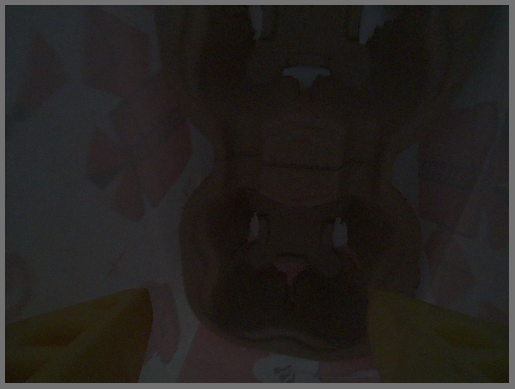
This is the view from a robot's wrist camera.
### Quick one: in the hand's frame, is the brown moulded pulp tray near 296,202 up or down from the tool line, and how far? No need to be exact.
Just 11 millimetres up.

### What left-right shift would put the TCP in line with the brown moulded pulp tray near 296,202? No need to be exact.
Around 15 millimetres to the right.

